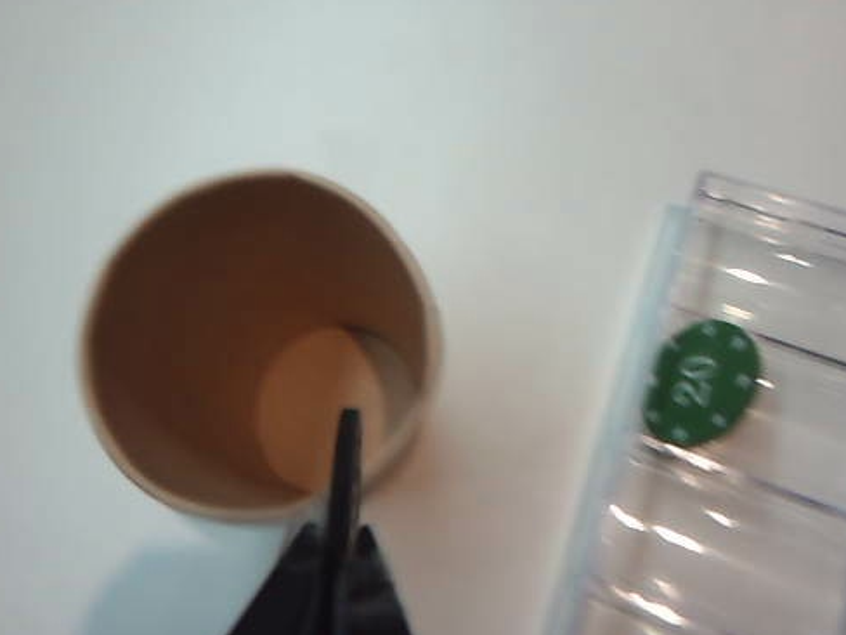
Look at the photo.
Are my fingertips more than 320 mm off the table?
no
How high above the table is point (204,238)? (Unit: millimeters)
86 mm
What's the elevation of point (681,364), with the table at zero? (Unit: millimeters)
18 mm
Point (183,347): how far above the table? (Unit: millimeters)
68 mm
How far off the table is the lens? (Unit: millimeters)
248 mm
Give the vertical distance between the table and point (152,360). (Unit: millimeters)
77 mm
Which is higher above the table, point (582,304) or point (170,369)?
point (170,369)
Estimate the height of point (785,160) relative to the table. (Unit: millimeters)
0 mm
